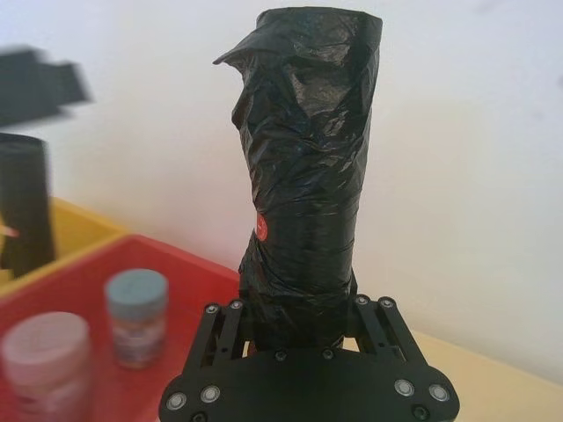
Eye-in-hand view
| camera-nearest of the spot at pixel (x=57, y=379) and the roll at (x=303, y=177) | The roll at (x=303, y=177) |
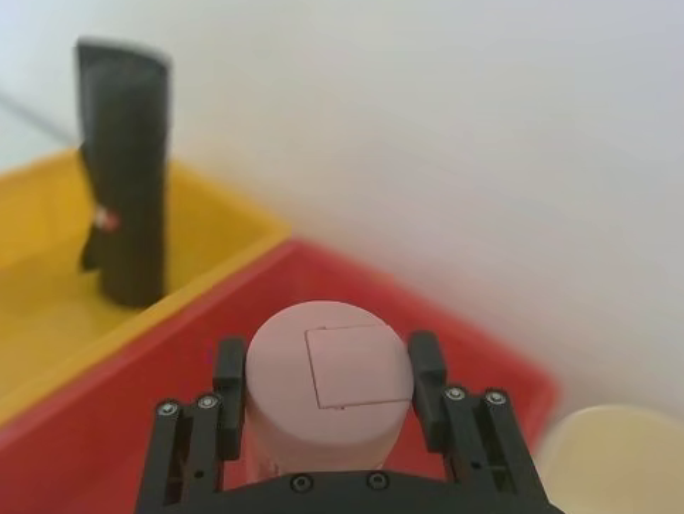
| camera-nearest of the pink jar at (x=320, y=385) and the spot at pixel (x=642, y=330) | The pink jar at (x=320, y=385) |
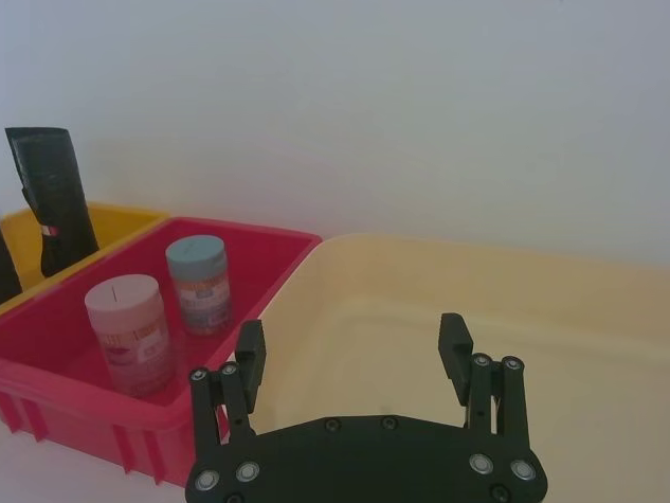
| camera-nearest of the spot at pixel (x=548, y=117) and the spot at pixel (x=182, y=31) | The spot at pixel (x=548, y=117) |
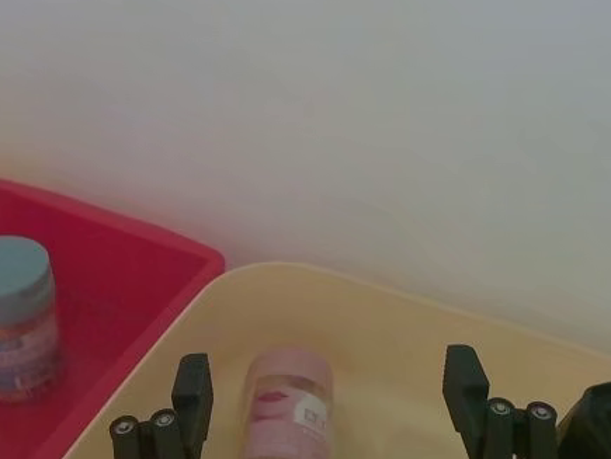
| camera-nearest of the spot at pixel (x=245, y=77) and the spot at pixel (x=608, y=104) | The spot at pixel (x=608, y=104) |
